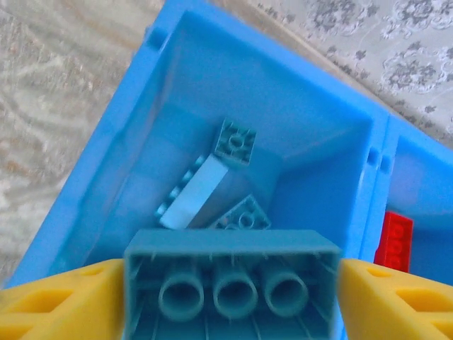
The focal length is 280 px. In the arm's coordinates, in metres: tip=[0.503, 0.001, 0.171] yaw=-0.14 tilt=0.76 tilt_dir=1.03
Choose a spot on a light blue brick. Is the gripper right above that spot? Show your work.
Light blue brick: at (233, 276)
Where the gripper would land: (233, 274)
Gap right in the picture ≈ -0.005 m
Gap up in the picture ≈ 0.002 m
Picture right, in the arm's axes = (cos(yaw), sin(yaw)) = (cos(-0.14), sin(-0.14)) = (0.990, -0.140)
Picture up, in the arm's axes = (-sin(yaw), cos(yaw)) = (0.140, 0.990)
Move = gap right × picture right + gap up × picture up = -0.005 × (0.990, -0.140) + 0.002 × (0.140, 0.990) = (-0.005, 0.003) m
Target = tip + move = (0.503, 0.001) + (-0.005, 0.003) = (0.498, 0.004) m
Length of the move = √((-0.005)² + 0.003²) = 0.006 m
Lined up (within 0.02 m)? 0.006 < 0.02, so yes
